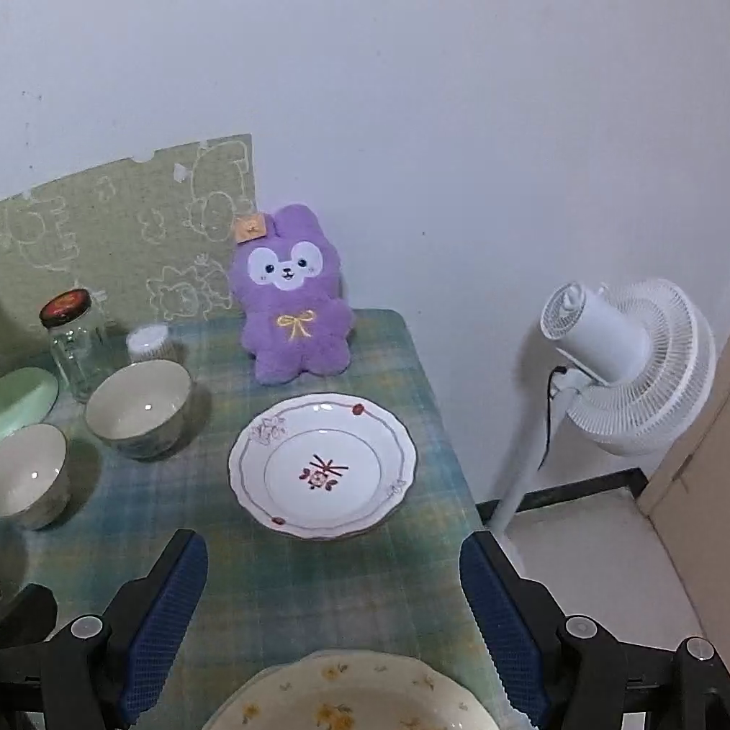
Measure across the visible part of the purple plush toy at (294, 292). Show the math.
Real size ≈ 12.3 cm
Edges: (240, 303), (339, 284)
Size in the image = sqrt((339 - 240)^2 + (303 - 284)^2) = 101 px
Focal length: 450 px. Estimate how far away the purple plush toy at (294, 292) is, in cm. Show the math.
Distance from the camera = focal length * real size / size in the image = 450 * 12.3 / 101 = 54.8 cm
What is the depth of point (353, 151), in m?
0.494
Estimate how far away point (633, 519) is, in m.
1.146
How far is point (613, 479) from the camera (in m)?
1.194
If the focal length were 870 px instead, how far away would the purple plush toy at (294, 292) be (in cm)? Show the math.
Distance from the camera = focal length * real size / size in the image = 870 * 12.3 / 101 = 106.0 cm
